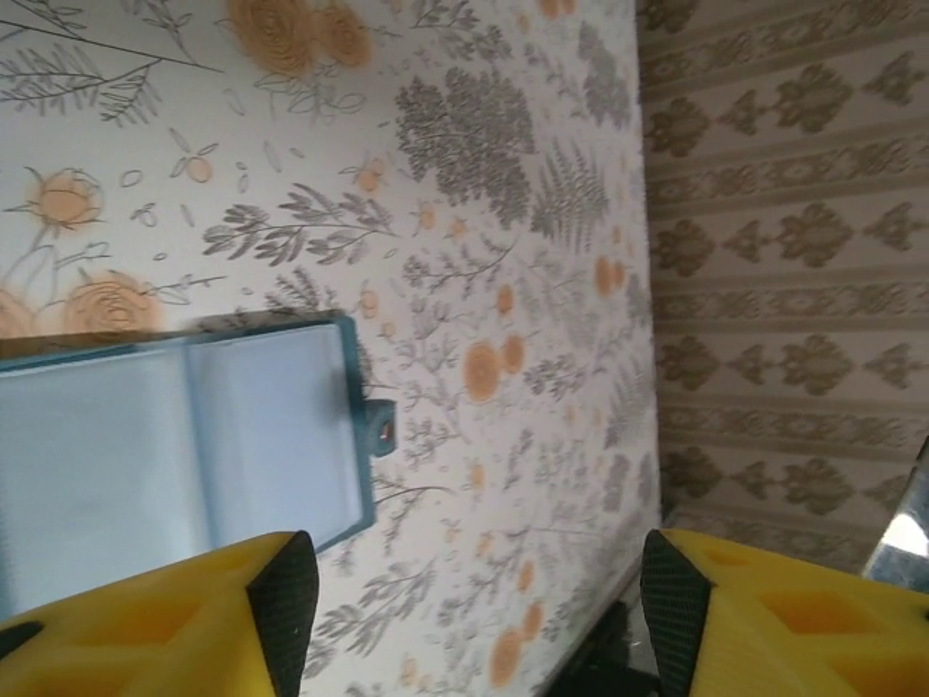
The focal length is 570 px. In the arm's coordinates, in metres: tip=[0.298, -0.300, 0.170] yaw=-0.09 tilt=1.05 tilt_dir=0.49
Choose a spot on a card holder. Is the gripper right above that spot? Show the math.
Card holder: at (176, 437)
Where the gripper would land: (101, 476)
Error right in the picture ≈ 0.023 m
Error up in the picture ≈ 0.009 m
Picture right, in the arm's axes = (cos(yaw), sin(yaw)) = (cos(-0.09), sin(-0.09)) = (0.996, -0.090)
Picture up, in the arm's axes = (-sin(yaw), cos(yaw)) = (0.090, 0.996)
Move = error right × picture right + error up × picture up = 0.023 × (0.996, -0.090) + 0.009 × (0.090, 0.996) = (0.024, 0.007) m
Goal = tip + move = (0.298, -0.300) + (0.024, 0.007) = (0.322, -0.293) m
Distance to move = √(0.024² + 0.007²) = 0.025 m
Lined up (within 0.02 m)? 0.025 ≥ 0.02, so no
